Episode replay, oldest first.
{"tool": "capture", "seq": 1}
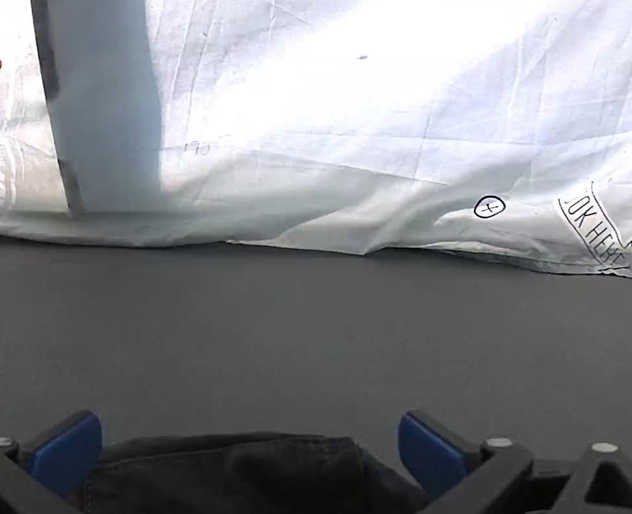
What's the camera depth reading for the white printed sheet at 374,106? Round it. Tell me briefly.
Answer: The depth is 0.34 m.
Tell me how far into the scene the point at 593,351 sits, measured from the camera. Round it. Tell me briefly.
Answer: 0.33 m from the camera.
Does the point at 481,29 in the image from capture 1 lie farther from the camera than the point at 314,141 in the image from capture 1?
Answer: no
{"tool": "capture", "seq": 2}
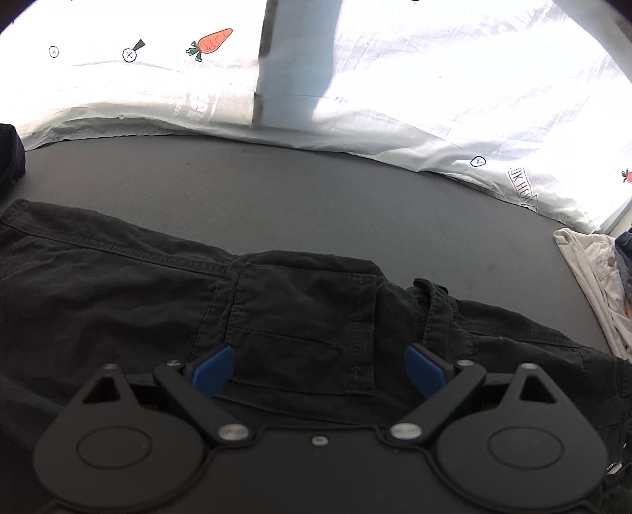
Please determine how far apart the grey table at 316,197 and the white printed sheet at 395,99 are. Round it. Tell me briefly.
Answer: Roughly 0.18 m.
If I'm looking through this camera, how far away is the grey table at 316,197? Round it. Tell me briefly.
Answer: Maybe 0.32 m.
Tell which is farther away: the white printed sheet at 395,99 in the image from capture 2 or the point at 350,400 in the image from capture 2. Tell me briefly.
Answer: The white printed sheet at 395,99 in the image from capture 2 is farther.
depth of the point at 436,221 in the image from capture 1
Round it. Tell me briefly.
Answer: I'd estimate 0.39 m.
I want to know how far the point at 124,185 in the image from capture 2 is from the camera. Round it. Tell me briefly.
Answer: I'd say 0.28 m.
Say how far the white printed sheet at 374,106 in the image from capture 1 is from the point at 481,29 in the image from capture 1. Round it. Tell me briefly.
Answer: Close to 0.10 m.
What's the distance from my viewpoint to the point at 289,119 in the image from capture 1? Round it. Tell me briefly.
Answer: The depth is 0.35 m.
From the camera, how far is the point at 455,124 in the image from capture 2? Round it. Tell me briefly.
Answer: The point at 455,124 in the image from capture 2 sits about 0.35 m away.
